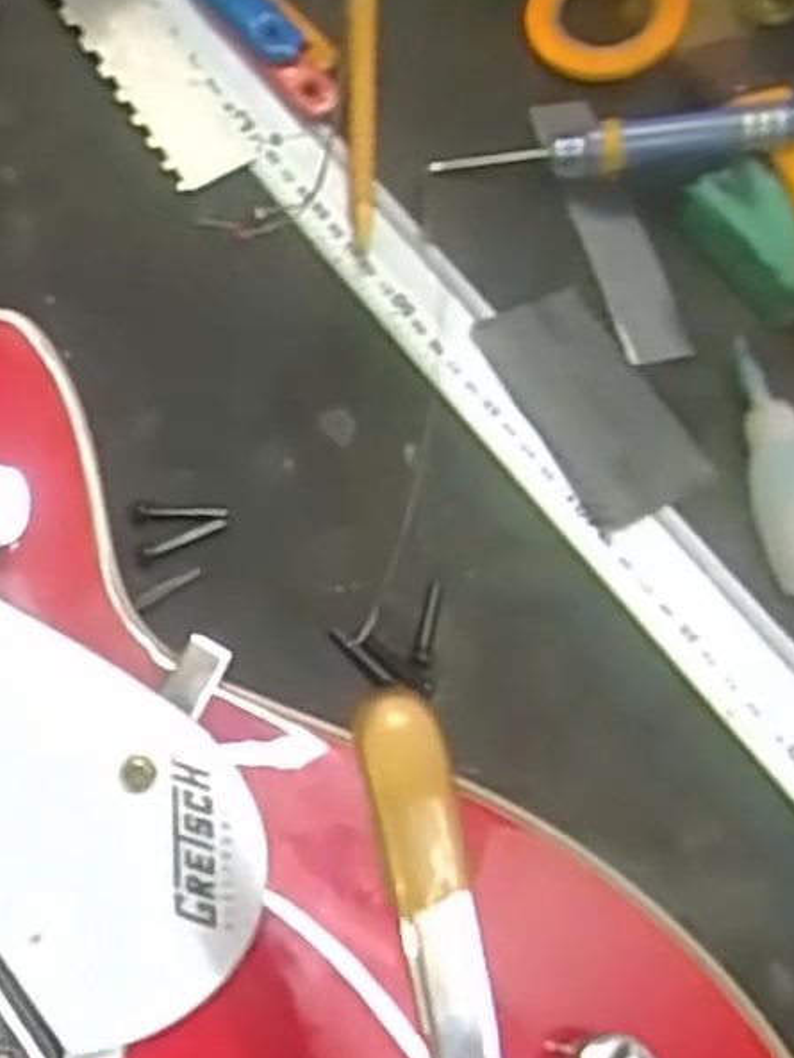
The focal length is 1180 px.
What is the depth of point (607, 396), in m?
0.41
